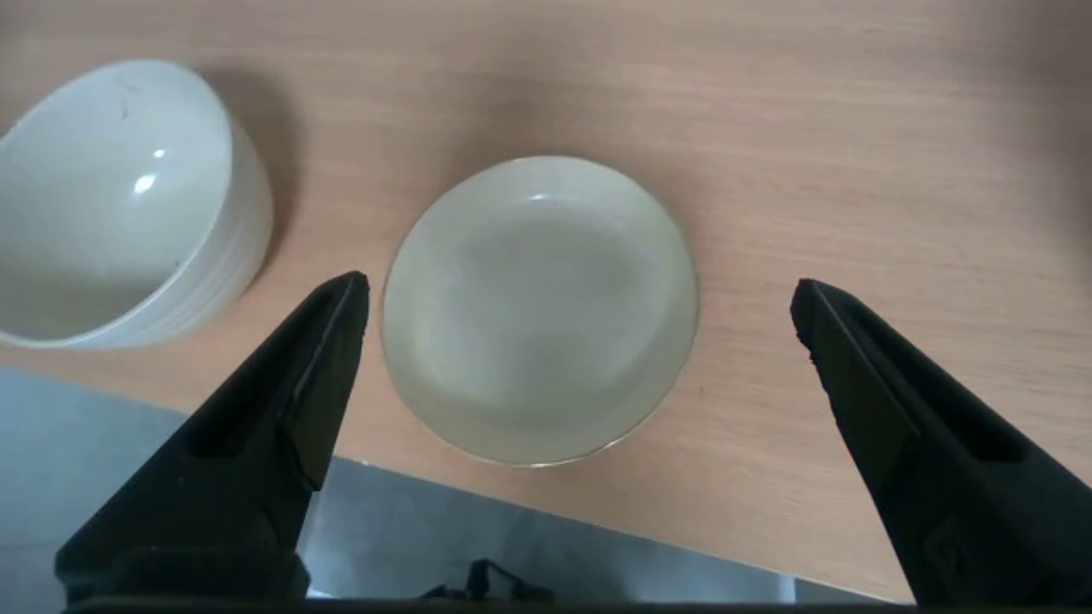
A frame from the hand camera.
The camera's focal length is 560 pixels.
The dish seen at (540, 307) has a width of 147 mm.
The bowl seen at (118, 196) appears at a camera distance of 322 mm.
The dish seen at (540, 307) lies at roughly 283 mm from the camera.
